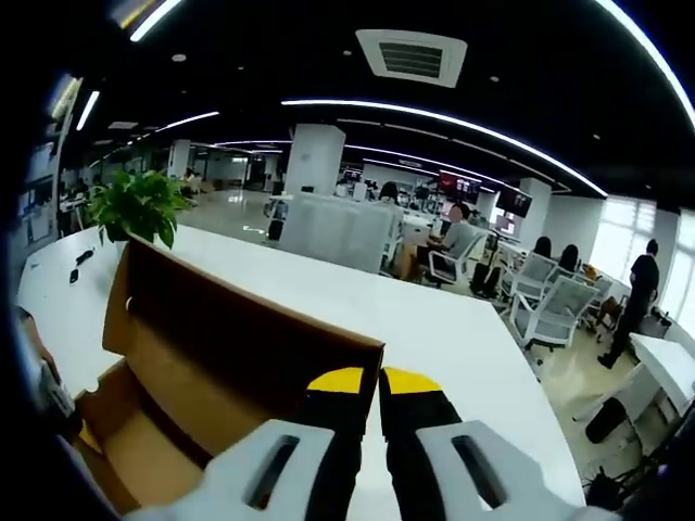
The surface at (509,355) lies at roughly 1.6 feet from the camera.
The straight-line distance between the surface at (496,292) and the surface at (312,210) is 10.0 feet.
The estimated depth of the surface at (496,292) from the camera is 9.7 feet.
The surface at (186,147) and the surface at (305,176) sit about 11.8 feet from each other.
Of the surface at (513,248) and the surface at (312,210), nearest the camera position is the surface at (312,210).
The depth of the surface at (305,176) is 16.3 feet.
